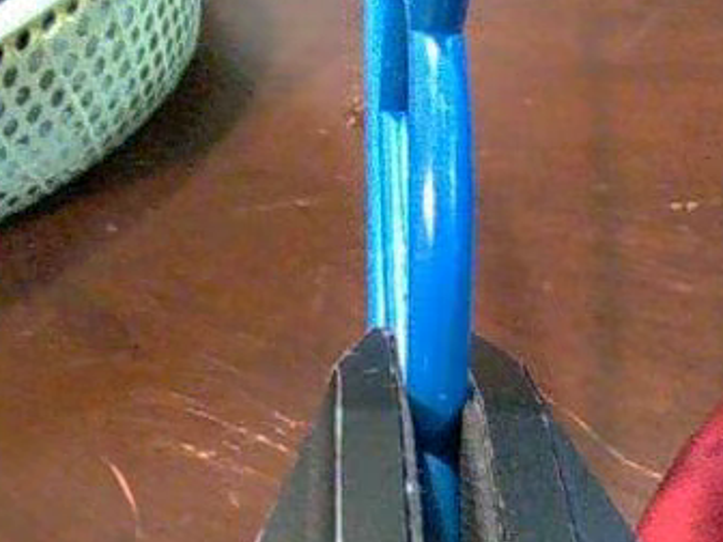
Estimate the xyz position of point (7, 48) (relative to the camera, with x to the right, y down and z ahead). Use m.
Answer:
(-0.120, -0.075, 0.288)

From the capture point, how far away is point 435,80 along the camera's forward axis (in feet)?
0.291

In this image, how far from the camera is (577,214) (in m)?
0.239

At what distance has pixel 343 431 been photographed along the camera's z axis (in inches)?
3.25

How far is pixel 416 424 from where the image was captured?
88 millimetres

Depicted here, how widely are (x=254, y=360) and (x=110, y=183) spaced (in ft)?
0.427

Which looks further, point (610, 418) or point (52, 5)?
point (52, 5)

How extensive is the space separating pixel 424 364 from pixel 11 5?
0.249 meters

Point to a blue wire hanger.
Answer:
[437, 166]

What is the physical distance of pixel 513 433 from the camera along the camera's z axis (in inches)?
3.26

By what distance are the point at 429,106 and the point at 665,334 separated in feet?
0.447

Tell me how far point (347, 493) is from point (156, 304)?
0.215m

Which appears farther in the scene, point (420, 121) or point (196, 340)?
point (196, 340)

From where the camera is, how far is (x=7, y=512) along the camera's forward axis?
24.0 centimetres

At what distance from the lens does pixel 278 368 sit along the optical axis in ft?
0.795

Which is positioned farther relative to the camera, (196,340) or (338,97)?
(338,97)

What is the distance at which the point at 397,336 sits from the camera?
0.095 m

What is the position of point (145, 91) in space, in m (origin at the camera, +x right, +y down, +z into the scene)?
(-0.089, -0.074, 0.352)
